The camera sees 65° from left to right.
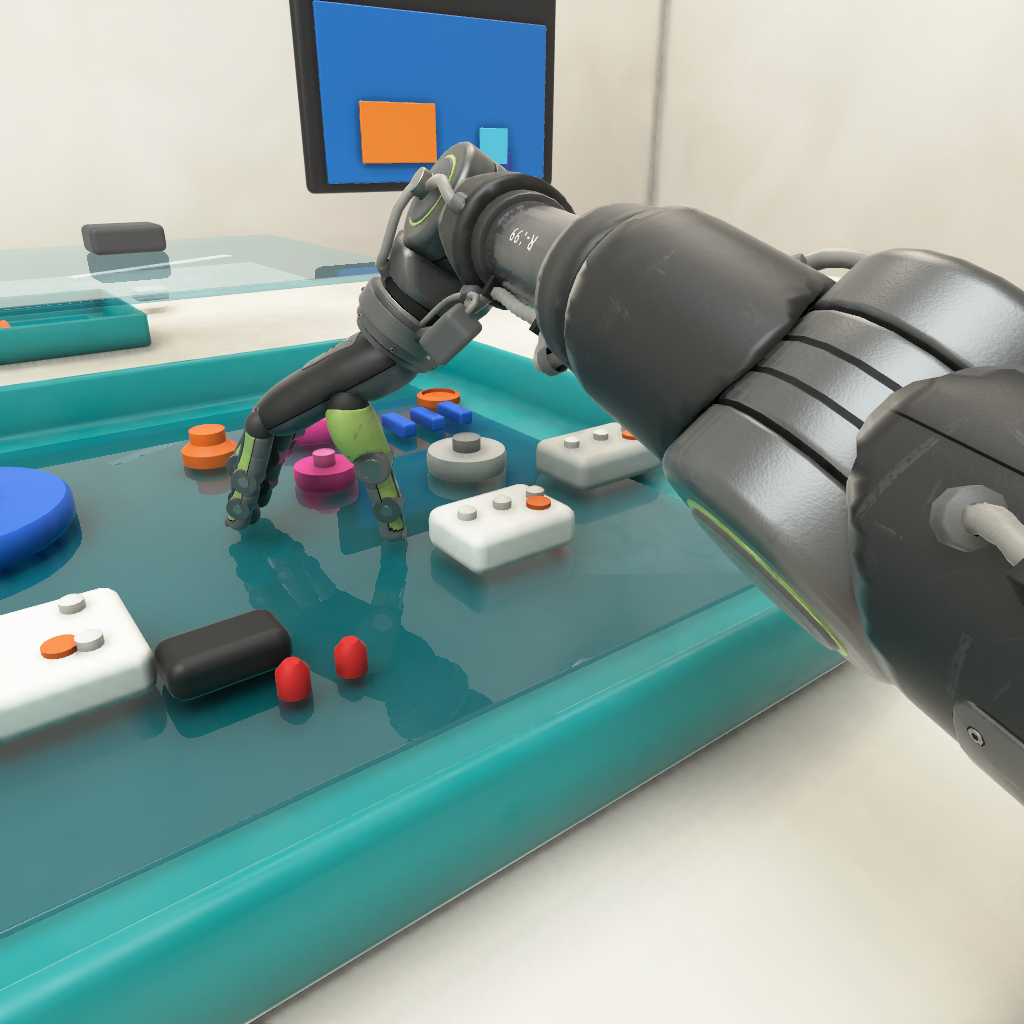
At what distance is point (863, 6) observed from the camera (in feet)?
6.82

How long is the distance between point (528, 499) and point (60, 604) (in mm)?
266

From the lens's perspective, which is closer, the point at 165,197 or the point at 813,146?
the point at 165,197

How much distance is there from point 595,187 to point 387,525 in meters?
2.40

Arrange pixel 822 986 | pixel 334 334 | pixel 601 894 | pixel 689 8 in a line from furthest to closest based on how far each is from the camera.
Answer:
pixel 689 8, pixel 334 334, pixel 601 894, pixel 822 986

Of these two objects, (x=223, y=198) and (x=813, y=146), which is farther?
(x=813, y=146)

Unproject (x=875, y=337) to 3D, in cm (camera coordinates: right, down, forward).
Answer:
(8.6, -4.1, 19.1)

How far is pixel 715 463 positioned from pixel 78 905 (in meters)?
0.27

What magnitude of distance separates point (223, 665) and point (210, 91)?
6.275 feet

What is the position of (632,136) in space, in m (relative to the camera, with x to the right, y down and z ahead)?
(0.398, -1.240, 2.658)

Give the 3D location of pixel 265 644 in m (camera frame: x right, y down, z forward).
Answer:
(-0.118, 0.064, 0.387)

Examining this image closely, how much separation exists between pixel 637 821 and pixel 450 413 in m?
0.49

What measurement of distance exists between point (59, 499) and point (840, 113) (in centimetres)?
231.2

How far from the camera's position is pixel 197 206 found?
1.94m

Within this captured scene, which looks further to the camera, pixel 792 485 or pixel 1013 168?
pixel 1013 168

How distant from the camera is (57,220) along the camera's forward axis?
1.78 meters

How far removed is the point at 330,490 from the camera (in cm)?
60.3

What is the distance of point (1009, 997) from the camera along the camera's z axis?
262mm

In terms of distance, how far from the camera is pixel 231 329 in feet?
3.95

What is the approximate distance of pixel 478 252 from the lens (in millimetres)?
386

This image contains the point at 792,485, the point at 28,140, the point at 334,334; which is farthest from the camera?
the point at 28,140

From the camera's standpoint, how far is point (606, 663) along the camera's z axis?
0.42m

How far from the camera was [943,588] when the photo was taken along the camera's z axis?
0.16 m
